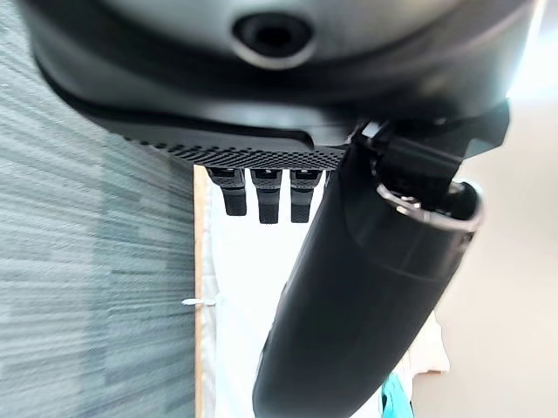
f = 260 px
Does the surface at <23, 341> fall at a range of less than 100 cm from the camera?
Yes
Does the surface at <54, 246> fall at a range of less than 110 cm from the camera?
Yes
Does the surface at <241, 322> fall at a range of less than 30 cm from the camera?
No
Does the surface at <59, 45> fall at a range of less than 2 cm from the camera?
No
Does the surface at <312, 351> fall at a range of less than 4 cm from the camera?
No
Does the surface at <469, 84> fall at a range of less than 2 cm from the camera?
No
